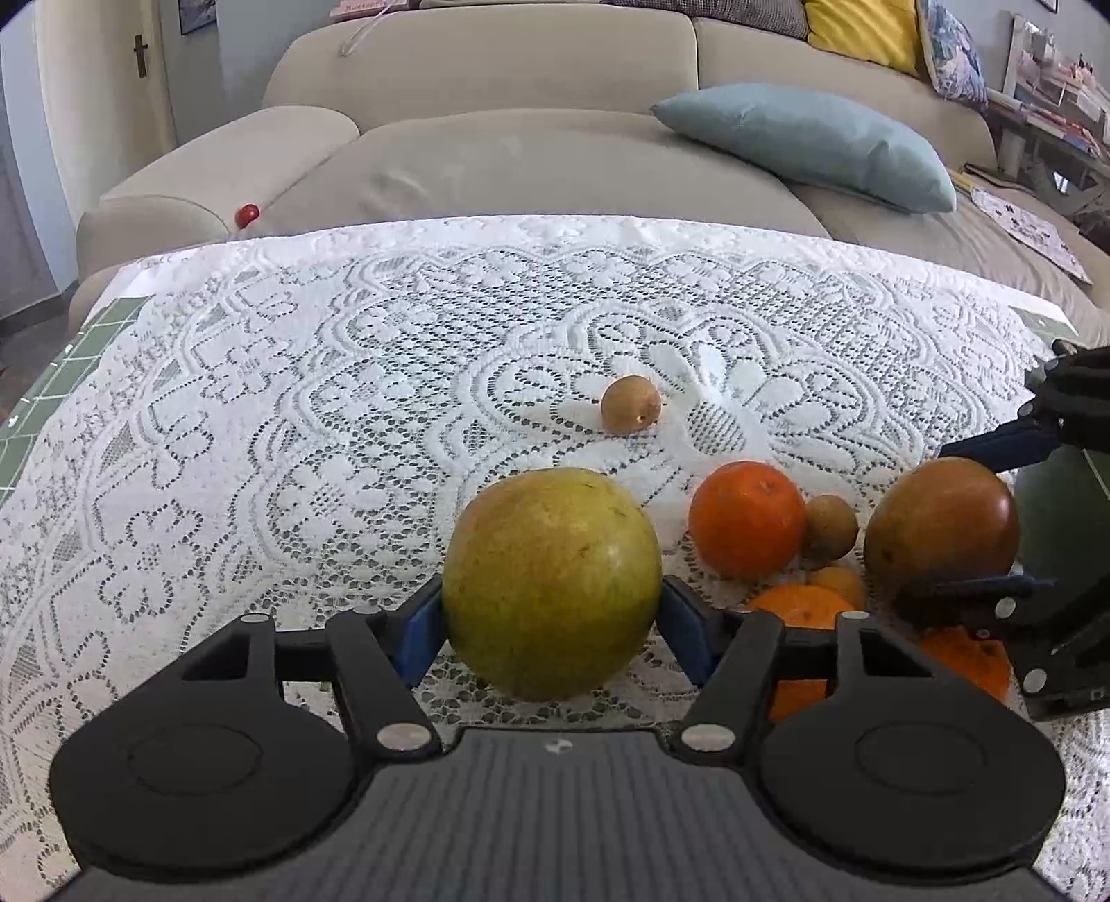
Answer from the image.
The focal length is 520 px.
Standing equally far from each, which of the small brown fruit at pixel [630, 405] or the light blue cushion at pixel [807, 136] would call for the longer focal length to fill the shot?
the small brown fruit
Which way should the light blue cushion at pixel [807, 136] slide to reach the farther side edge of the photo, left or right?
left
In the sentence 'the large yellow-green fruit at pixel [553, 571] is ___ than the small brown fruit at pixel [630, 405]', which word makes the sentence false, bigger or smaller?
smaller
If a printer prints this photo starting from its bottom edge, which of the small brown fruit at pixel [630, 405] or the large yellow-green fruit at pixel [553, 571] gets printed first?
the large yellow-green fruit
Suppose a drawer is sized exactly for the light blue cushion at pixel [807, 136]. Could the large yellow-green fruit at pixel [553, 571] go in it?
yes
